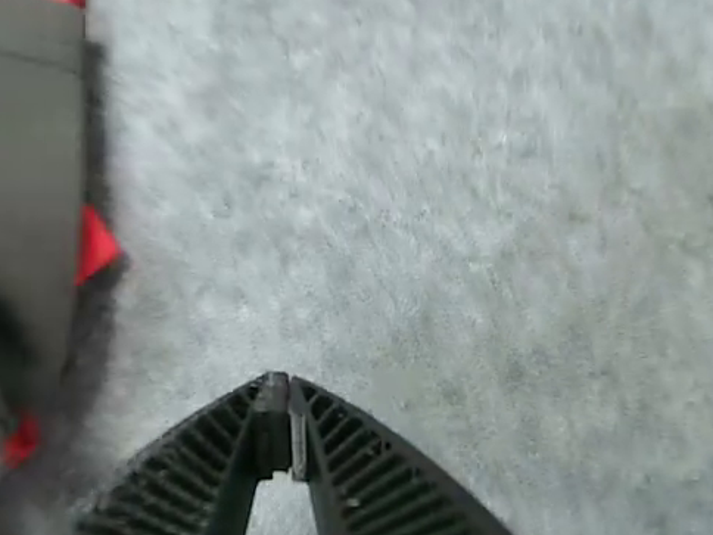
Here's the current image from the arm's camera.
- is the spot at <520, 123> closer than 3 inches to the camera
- no
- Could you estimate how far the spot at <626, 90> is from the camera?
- 7.3 inches
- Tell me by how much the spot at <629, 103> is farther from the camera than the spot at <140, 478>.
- 3.6 inches
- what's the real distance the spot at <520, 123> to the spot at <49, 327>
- 5.0 inches
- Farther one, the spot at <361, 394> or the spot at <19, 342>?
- the spot at <361, 394>
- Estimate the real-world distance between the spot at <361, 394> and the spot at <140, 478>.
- 3.2 inches
